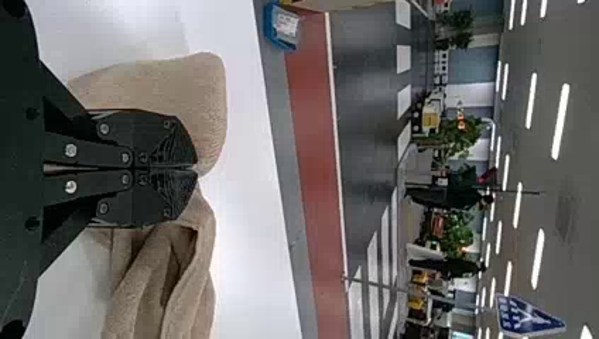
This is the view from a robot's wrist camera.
How much further from the lens than pixel (x=336, y=113) is pixel (x=565, y=284) (feet)? Just the number. Answer: 4.3
How much further from the lens than pixel (x=574, y=180) is pixel (x=548, y=44) (feet)? Just the number. Answer: 5.3
How much further from the lens than pixel (x=351, y=191) is pixel (x=513, y=157) (feet)? Just the number. Answer: 15.9
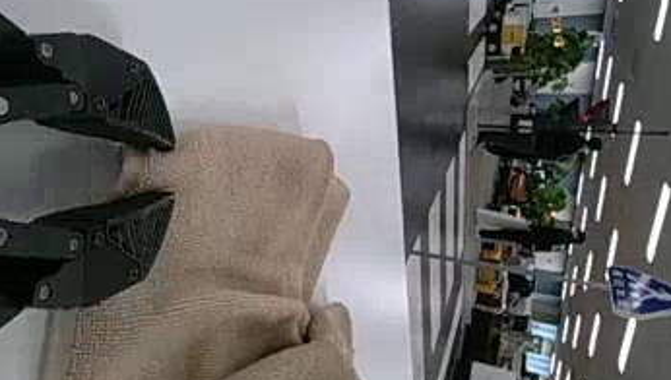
How much further from the lens than pixel (x=623, y=251) is pixel (x=563, y=200) (feet)? Just the number. Answer: 9.0
How much further from the lens than pixel (x=406, y=12) is pixel (x=501, y=18) (feet)? Just the number. Answer: 16.3
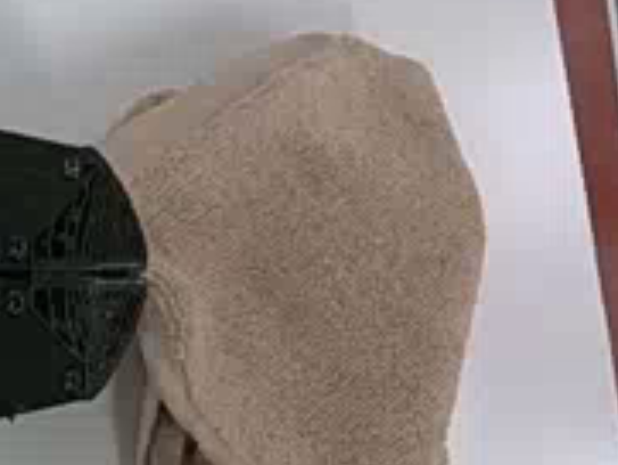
How much further from the lens than pixel (x=377, y=25) is pixel (x=602, y=176) (feet)? Just the number. Answer: 7.6
